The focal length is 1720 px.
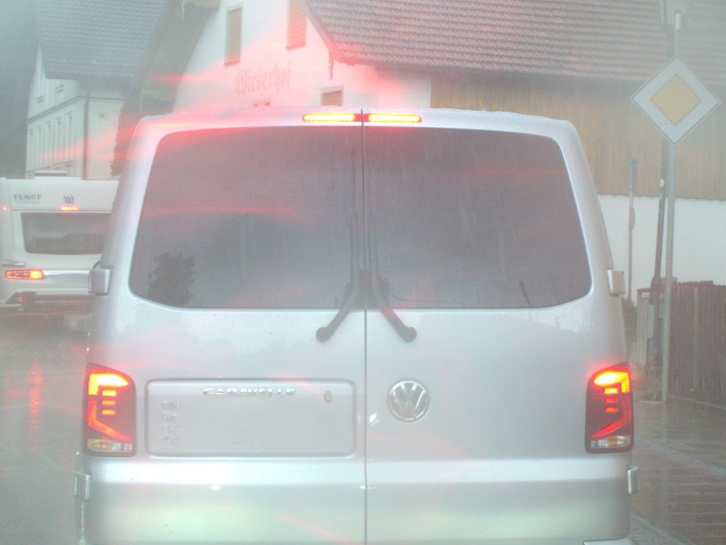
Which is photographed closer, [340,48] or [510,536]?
[510,536]

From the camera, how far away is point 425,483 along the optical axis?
526cm

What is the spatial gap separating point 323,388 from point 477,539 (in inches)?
26.0

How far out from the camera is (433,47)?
3225 cm

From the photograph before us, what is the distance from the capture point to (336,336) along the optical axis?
207 inches

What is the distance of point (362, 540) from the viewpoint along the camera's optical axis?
5241mm

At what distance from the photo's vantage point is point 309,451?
5.25m

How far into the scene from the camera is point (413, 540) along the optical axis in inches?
206

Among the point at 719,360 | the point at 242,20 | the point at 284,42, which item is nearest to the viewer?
the point at 719,360

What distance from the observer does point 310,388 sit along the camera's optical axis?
5.25 m

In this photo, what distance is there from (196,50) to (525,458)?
3739cm

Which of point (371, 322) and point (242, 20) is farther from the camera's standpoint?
point (242, 20)

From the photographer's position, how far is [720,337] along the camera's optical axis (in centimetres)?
1478

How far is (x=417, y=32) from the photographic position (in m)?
32.6

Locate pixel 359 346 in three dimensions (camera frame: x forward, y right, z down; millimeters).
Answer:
(5275, -11, 227)

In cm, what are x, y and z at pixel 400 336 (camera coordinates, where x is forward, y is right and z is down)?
(525, 11, 19)

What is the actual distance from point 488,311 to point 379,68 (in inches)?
1087

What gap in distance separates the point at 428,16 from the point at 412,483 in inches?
1123

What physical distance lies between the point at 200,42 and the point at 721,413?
28.5 meters

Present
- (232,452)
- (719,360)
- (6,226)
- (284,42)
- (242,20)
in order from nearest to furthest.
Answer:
(232,452)
(719,360)
(6,226)
(284,42)
(242,20)

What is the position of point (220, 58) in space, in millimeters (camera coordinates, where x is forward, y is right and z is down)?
(41010, -3398, -5072)

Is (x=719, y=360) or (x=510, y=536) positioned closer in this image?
(x=510, y=536)

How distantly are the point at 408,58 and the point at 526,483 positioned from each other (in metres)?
26.6
